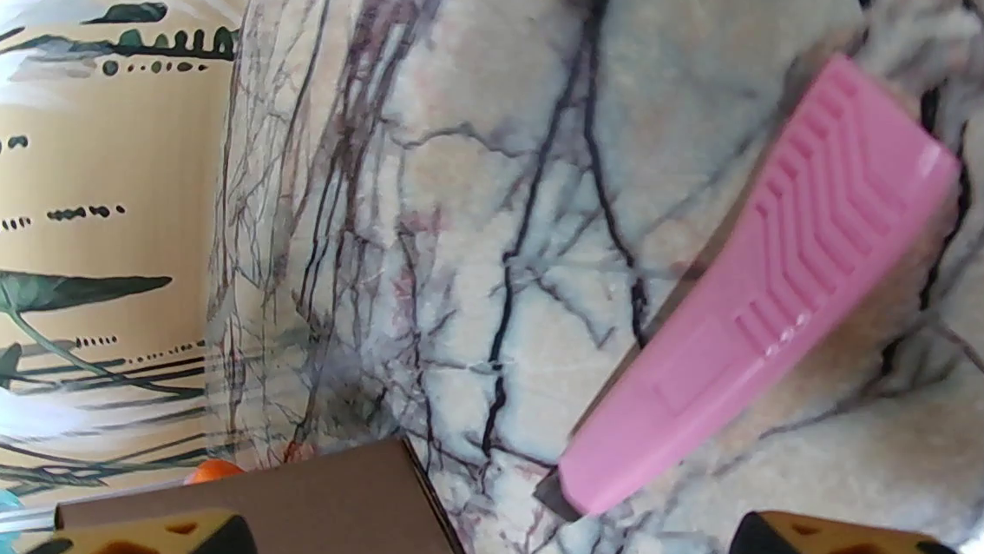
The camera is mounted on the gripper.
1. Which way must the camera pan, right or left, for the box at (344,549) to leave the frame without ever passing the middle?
right
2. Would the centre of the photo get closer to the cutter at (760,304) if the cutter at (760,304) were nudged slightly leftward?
yes
